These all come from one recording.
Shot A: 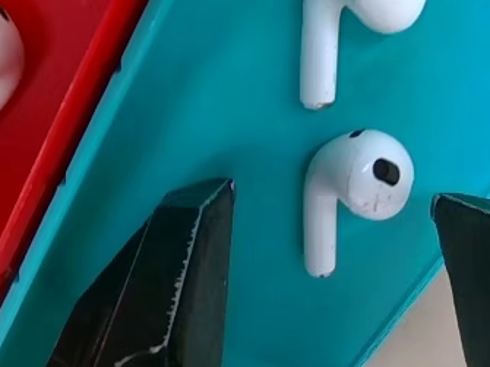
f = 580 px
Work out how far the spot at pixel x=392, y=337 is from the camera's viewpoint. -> 11.9 cm
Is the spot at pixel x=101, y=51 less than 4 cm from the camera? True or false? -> false
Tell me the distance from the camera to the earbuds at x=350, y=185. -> 9.5 cm
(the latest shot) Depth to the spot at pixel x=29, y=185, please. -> 7.6 cm
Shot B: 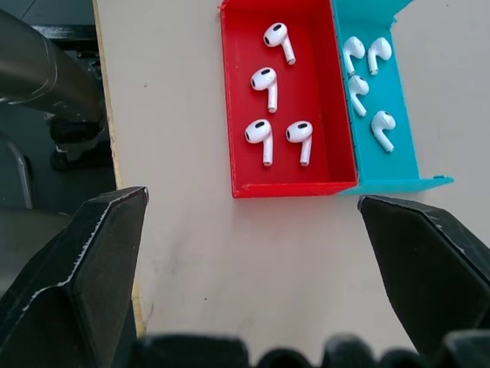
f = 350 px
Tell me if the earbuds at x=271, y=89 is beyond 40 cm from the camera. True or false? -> false
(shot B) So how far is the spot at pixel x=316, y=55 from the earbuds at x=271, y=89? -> 5.1 cm
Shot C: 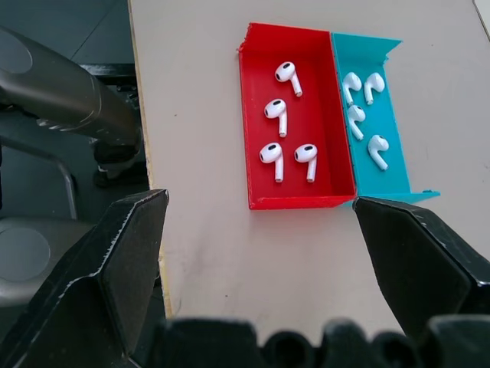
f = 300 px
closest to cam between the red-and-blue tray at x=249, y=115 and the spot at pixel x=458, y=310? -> the spot at pixel x=458, y=310
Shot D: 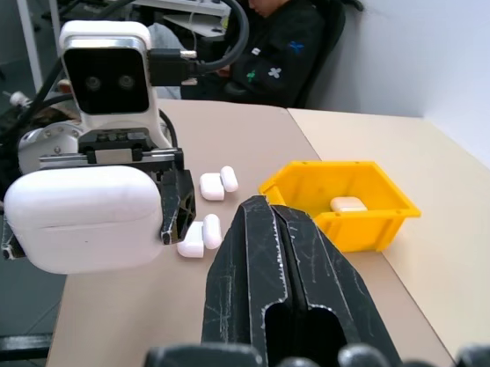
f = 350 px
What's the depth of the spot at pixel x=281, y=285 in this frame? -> 6.0 cm
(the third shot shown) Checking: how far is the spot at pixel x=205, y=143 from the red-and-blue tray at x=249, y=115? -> 4.5 cm
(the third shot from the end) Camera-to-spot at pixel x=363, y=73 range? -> 27.4 cm
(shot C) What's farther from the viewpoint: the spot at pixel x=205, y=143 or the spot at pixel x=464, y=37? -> the spot at pixel x=464, y=37
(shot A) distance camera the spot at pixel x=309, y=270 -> 11.1 cm
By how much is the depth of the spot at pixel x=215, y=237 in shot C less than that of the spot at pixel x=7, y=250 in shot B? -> 8.5 cm
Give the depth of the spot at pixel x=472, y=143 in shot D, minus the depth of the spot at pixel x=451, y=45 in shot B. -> 45.9 cm
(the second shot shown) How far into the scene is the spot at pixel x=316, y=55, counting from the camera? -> 26.3 cm
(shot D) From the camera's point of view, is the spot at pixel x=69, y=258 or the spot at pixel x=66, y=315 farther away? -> the spot at pixel x=66, y=315
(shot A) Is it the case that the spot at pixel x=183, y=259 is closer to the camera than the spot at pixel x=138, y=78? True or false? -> true
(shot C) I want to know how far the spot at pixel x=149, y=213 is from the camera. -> 8.3 cm
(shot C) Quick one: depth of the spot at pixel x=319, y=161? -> 25.5 cm
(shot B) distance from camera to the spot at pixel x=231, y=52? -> 25.1 cm
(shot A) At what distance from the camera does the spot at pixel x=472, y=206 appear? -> 9.3 cm
